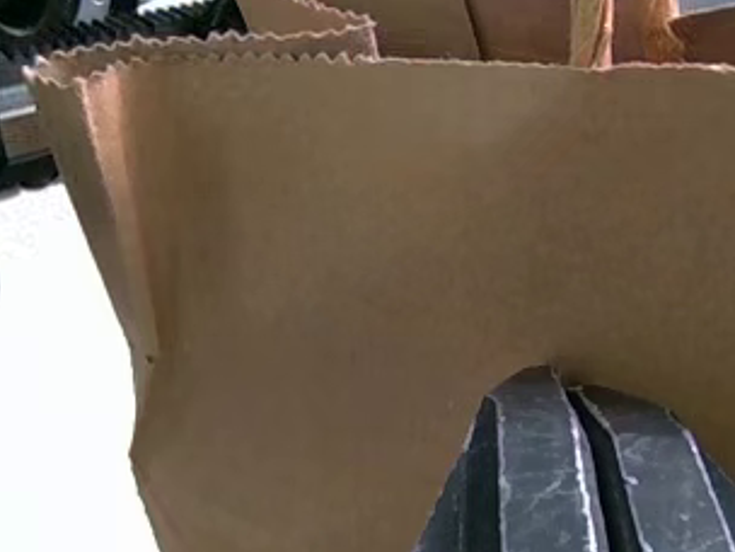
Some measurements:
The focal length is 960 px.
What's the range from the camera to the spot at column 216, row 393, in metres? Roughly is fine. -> 0.13
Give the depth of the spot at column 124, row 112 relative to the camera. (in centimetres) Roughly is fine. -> 13
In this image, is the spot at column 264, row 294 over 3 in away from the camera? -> yes
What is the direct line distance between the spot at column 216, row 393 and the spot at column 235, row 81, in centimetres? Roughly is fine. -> 4
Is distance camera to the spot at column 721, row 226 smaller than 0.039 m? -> no
